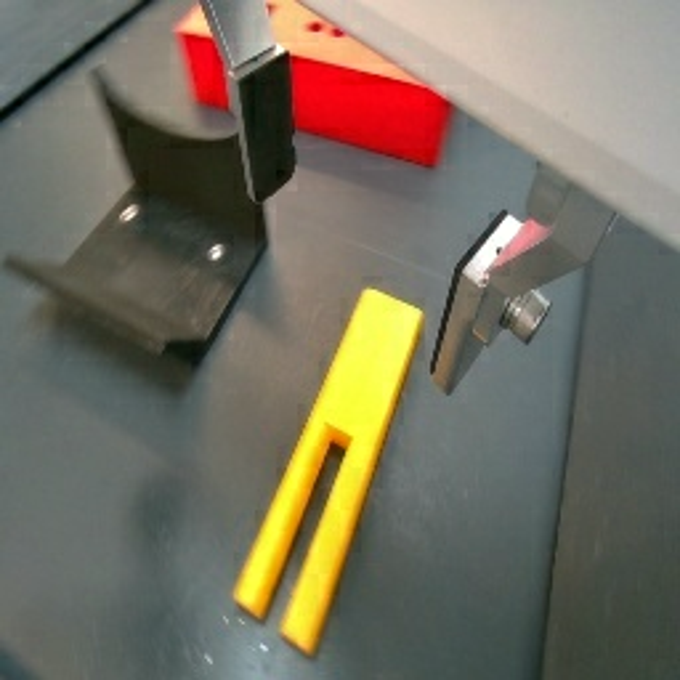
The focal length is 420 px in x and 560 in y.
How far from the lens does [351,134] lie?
34.3 centimetres

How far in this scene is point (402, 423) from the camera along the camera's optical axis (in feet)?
0.763

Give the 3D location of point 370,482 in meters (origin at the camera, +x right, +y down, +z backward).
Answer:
(0.020, 0.055, -0.213)

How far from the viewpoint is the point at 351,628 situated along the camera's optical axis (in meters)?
0.187

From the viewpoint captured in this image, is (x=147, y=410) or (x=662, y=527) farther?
(x=147, y=410)

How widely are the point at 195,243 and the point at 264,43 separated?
17.8 cm

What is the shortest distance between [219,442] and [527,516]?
16.4 cm

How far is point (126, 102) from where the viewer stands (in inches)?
10.76

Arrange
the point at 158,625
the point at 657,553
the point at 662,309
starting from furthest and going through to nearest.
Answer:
the point at 662,309 > the point at 158,625 > the point at 657,553

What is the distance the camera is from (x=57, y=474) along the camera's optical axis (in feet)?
0.731

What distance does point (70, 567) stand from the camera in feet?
0.659

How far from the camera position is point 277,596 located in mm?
193

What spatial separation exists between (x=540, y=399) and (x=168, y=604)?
213 mm

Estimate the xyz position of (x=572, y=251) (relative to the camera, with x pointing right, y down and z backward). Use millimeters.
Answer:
(54, -15, -92)

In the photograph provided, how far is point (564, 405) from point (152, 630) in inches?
9.13

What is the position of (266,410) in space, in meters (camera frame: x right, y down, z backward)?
(-0.037, 0.030, -0.238)

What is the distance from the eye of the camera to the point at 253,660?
7.15 inches

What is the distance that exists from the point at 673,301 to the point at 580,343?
50mm

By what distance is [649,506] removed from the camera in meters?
0.173

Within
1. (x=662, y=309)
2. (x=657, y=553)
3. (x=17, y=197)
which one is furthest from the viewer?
(x=17, y=197)

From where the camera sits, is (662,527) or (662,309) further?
(662,309)

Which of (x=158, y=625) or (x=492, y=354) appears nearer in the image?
(x=158, y=625)

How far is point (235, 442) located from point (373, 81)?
0.728 ft
